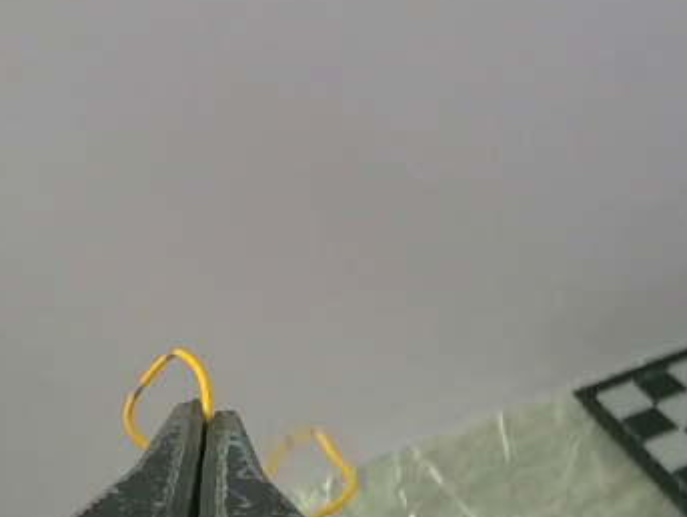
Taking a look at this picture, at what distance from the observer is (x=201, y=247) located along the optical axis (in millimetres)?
631

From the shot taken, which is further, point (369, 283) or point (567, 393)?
point (567, 393)

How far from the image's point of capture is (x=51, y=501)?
698 millimetres

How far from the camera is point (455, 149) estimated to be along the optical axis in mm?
655

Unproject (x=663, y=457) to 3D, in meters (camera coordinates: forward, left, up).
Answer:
(0.676, -0.265, -0.167)

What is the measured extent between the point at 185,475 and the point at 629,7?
629 mm

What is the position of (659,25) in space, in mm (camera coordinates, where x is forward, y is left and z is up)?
(656, -242, 179)

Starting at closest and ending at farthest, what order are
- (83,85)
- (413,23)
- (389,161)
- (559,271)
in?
(83,85)
(413,23)
(389,161)
(559,271)

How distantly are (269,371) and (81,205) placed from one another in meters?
0.23

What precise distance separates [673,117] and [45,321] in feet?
1.80

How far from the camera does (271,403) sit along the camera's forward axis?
0.72m

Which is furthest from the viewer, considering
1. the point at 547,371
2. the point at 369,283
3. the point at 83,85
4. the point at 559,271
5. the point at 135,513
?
the point at 547,371

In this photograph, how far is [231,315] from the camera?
2.182 feet

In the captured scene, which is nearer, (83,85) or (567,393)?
(83,85)

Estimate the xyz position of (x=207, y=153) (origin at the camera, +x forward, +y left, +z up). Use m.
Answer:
(0.599, 0.105, 0.080)

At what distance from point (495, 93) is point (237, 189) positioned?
0.21 metres

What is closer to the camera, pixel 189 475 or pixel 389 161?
pixel 189 475

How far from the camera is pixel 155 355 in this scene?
0.67 metres

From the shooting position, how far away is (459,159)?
0.66m

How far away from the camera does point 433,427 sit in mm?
780

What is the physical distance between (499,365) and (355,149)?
27.0 centimetres

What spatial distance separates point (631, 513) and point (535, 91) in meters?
0.35

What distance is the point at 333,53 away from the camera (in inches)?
23.34
